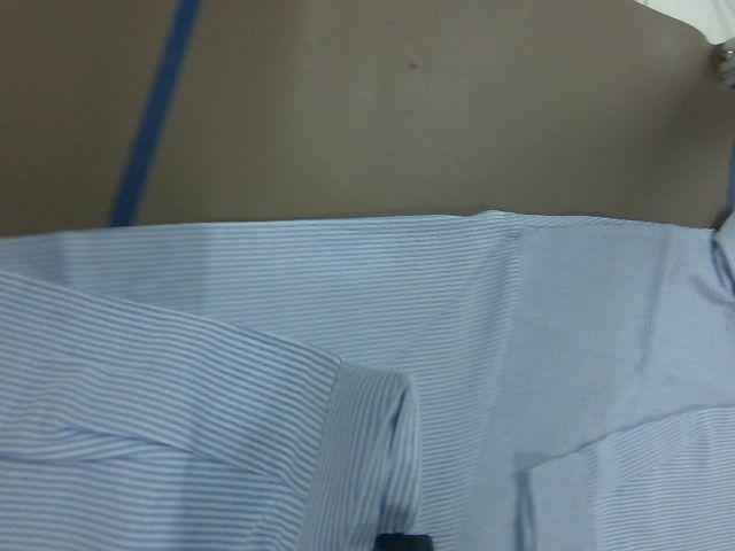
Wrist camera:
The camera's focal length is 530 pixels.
### What's the camera depth reading for the surface at (x=200, y=437)?
229 mm

### Which has more distance from the camera: the surface at (x=301, y=313) or the surface at (x=453, y=94)?
the surface at (x=453, y=94)

### If I'm looking through this camera, how far away is the surface at (x=538, y=465)?
302 mm

### I'm wondering how far the surface at (x=99, y=24) is from the surface at (x=546, y=434).
309 mm

### How far away does the surface at (x=99, y=24) sit from the point where this was shot?
235 mm

### The surface at (x=546, y=434) is further than the surface at (x=149, y=39) by how much?
65 mm

### Tell me the distance between the surface at (x=453, y=94) and the surface at (x=301, y=313).
155 mm

